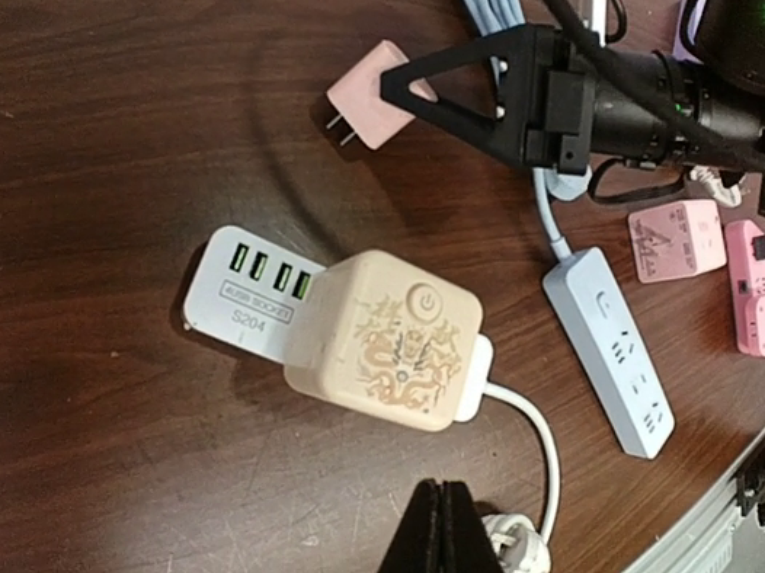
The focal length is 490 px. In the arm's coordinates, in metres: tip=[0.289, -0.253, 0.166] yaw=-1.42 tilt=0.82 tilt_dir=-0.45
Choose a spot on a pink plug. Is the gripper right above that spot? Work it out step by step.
Pink plug: at (374, 119)
Where the gripper would land: (275, 412)
Gap right in the image ~ 0.035 m
Gap up in the image ~ 0.153 m
Image right, in the arm's axes = (cos(yaw), sin(yaw)) = (cos(-1.42), sin(-1.42)) = (0.150, -0.989)
Image up, in the arm's axes = (-sin(yaw), cos(yaw)) = (0.989, 0.150)
Move = gap right * image right + gap up * image up = 0.035 * (0.150, -0.989) + 0.153 * (0.989, 0.150) = (0.157, -0.012) m
New position = tip + move = (0.289, -0.253) + (0.157, -0.012) = (0.446, -0.265) m
Distance to move = sqrt(0.157**2 + (-0.012)**2) = 0.157 m
Lined up (within 0.02 m)? 0.157 >= 0.02, so no
